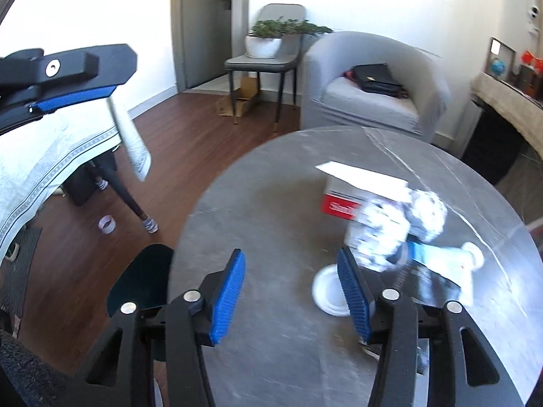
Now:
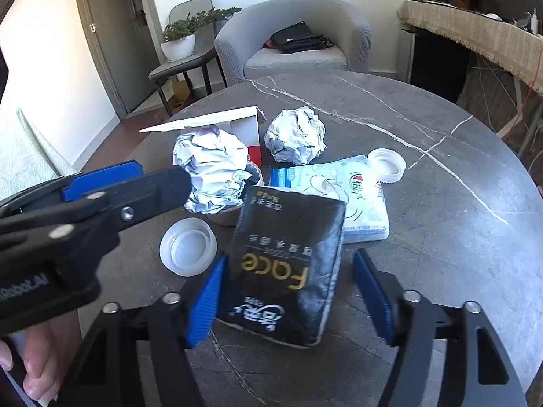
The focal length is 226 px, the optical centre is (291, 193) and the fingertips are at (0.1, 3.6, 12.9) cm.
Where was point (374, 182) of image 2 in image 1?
[469, 271]
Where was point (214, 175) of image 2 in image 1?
[386, 242]
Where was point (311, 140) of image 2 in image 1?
[437, 226]
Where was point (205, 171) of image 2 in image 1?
[383, 238]
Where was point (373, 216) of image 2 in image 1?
[465, 296]
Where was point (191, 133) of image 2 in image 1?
[379, 200]
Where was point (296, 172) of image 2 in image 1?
[426, 250]
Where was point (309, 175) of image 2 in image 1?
[434, 255]
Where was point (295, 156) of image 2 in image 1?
[424, 235]
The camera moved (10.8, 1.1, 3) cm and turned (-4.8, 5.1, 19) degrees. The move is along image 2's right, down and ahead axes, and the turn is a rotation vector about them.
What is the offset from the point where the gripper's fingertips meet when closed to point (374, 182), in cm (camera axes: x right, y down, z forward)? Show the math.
In image 1: (469, 271)
Lens distortion: too large to triangulate
Depth by eye: about 13.3 cm
Right of the camera: about 5.1 cm
Down from the camera: about -0.7 cm
Offset = (right, down, depth) - fingertips = (5.1, -0.7, 13.3) - (0.1, 3.6, 12.9) = (5.0, -4.3, 0.4) cm
Between the fingers? no
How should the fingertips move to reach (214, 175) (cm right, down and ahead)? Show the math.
In image 1: (386, 242)
Lens distortion: too large to triangulate
Depth by eye: about 12.9 cm
Right of the camera: about -4.6 cm
Down from the camera: about -1.1 cm
Offset = (right, down, depth) - fingertips = (-4.6, -1.1, 12.9) - (0.1, 3.6, 12.9) = (-4.7, -4.7, 0.0) cm
Between the fingers? no
